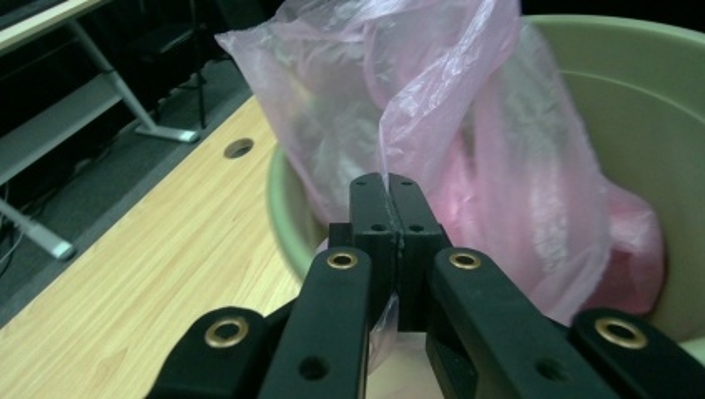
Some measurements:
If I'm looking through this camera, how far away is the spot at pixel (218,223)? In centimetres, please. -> 45.4 centimetres
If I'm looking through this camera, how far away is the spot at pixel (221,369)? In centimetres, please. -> 5.1 centimetres
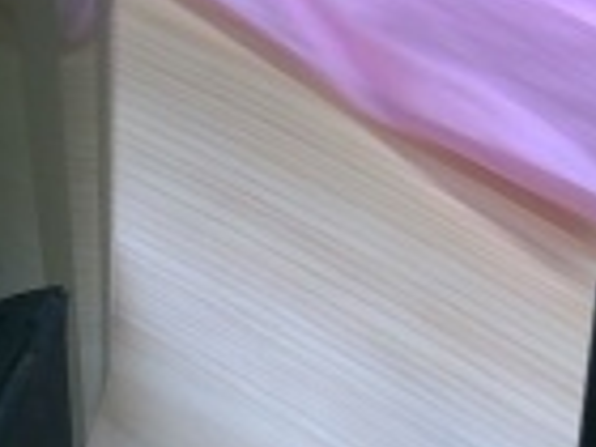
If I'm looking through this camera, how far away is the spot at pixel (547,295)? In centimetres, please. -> 19.0 centimetres
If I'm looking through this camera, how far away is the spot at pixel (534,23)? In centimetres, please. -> 24.2 centimetres
